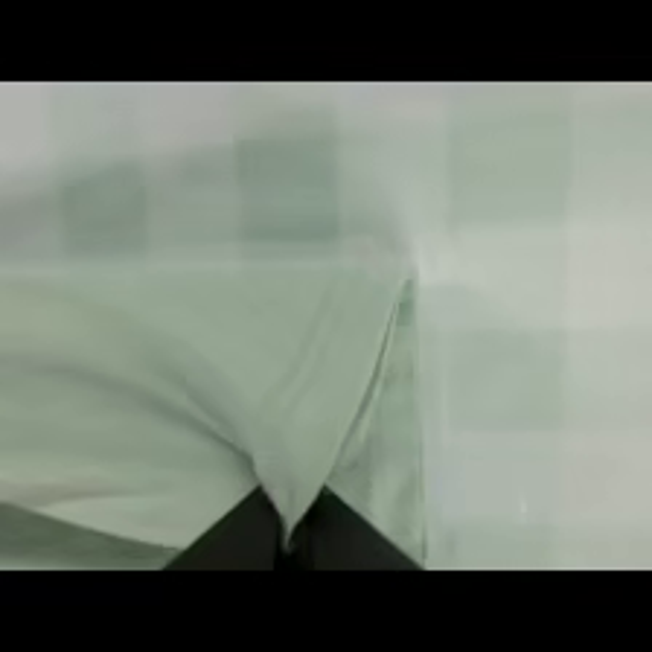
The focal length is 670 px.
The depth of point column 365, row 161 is 0.236 m.
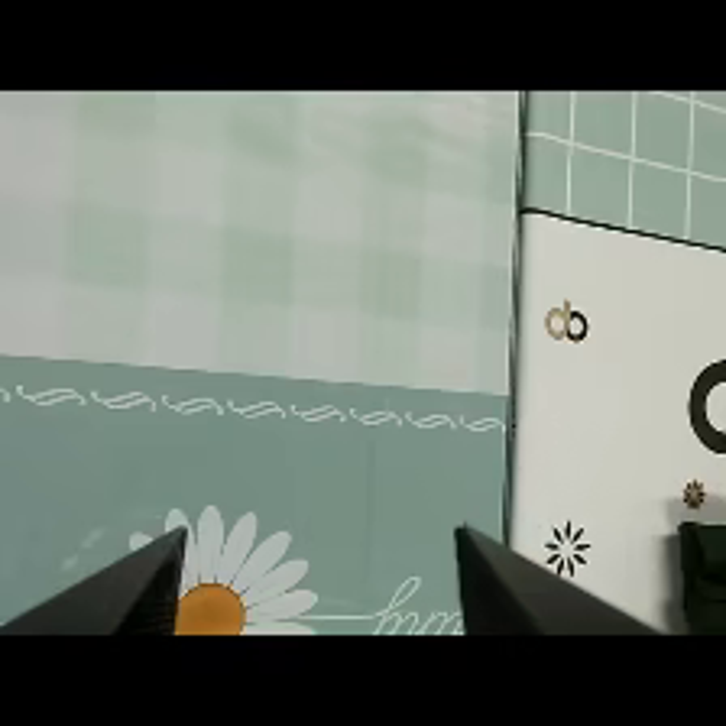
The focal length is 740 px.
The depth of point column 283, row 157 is 0.424 m.
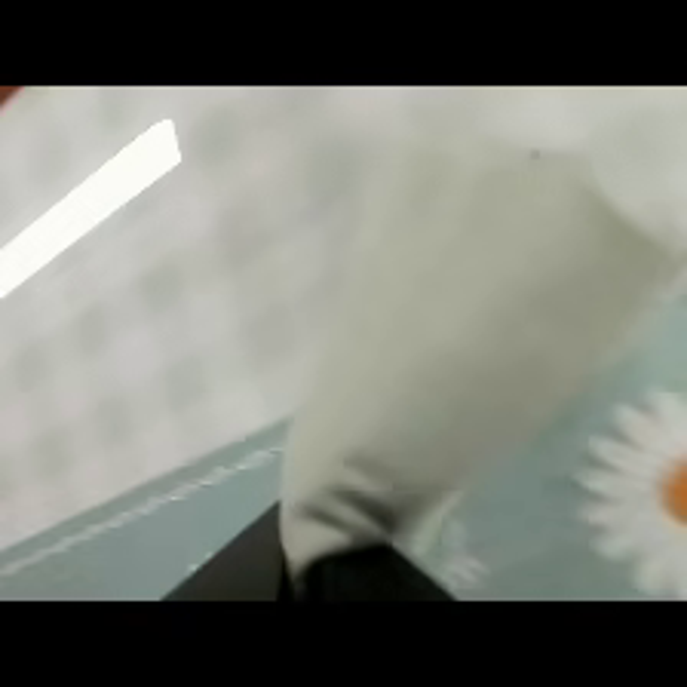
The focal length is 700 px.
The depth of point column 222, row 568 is 0.145 m.
